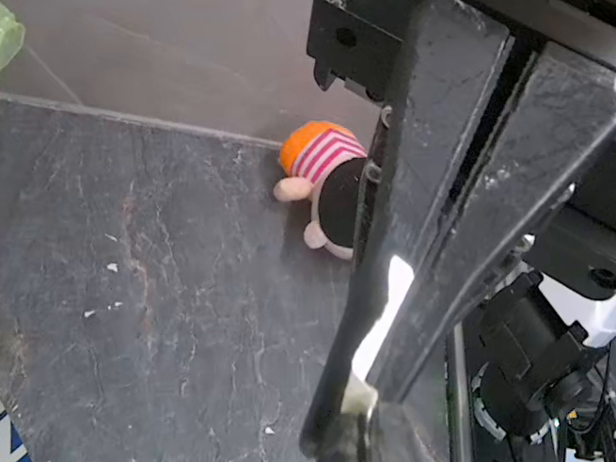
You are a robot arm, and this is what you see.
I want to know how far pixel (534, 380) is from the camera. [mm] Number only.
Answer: 475
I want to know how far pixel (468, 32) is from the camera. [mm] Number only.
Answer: 120
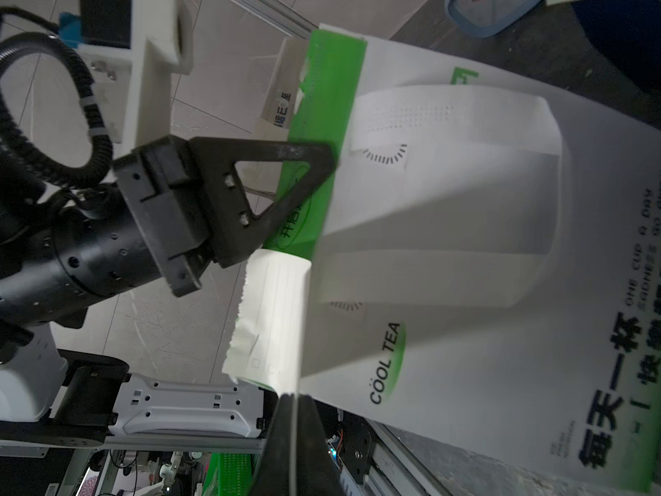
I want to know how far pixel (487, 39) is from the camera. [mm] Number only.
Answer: 413
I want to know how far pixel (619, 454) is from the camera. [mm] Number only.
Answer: 160
